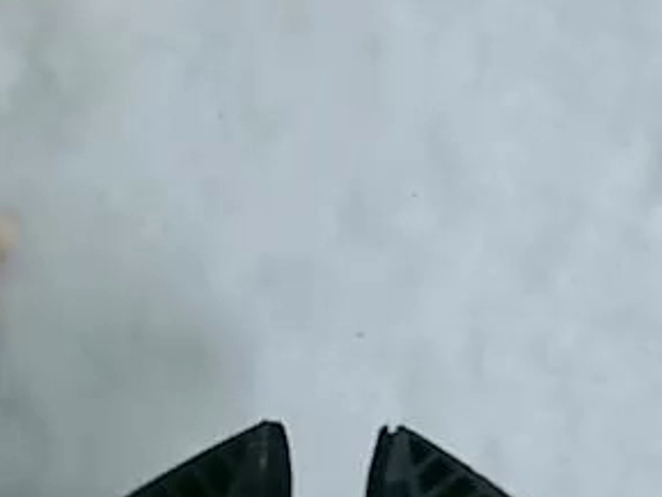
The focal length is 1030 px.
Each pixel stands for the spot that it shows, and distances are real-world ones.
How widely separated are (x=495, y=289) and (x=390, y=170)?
0.082ft

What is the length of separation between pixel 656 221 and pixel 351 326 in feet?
0.19

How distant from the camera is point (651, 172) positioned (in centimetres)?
17.7

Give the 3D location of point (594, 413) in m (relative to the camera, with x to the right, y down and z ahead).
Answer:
(0.042, 0.026, 0.163)

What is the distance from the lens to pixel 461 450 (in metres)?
0.15

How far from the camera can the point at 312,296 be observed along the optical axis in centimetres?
15.2

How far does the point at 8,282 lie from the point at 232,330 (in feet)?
0.10

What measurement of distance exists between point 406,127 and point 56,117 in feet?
0.17

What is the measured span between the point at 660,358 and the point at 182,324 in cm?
8.0

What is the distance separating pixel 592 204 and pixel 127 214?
0.08 meters

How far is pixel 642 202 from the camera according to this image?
0.575ft

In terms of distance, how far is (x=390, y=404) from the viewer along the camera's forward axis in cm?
15.2

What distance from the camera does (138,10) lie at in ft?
0.50

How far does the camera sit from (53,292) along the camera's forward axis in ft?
0.46

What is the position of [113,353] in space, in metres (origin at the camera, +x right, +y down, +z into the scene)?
(-0.030, 0.014, 0.141)

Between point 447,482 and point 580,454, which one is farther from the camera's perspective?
point 580,454

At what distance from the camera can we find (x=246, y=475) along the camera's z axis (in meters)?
0.11

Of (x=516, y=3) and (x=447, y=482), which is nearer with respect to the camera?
(x=447, y=482)

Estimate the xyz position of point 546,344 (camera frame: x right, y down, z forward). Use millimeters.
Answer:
(34, 15, 163)

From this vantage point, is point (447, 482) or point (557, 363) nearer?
point (447, 482)

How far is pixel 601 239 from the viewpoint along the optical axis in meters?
0.17
